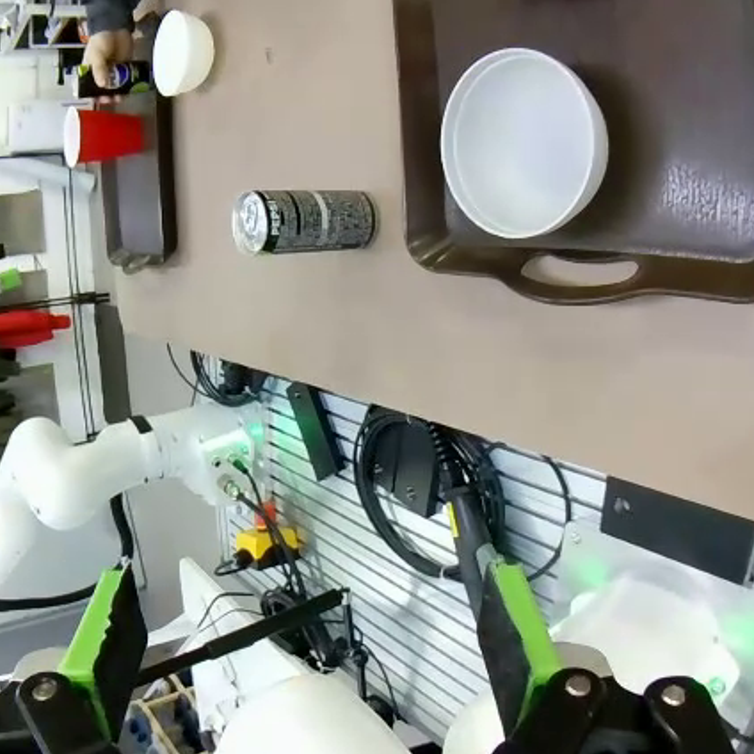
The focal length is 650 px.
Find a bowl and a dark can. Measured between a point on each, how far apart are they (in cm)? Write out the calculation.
Bowl: at (184, 43), depth ≈ 66.1 cm
Dark can: at (276, 221), depth ≈ 47.6 cm
Gap in the image plane ≈ 30.4 cm
Depth gap = 66.1 - 47.6 = 18.5 cm
Straight-line distance = √(gap in the image plane² + depth gap²) = √(30.4² + 18.5²) = 35.6 cm
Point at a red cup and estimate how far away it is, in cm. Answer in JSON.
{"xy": [98, 137], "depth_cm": 84.8}
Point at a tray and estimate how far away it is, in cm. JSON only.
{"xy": [671, 43], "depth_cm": 28.2}
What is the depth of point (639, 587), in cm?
49.2
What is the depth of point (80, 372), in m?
4.209
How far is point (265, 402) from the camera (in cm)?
106.1
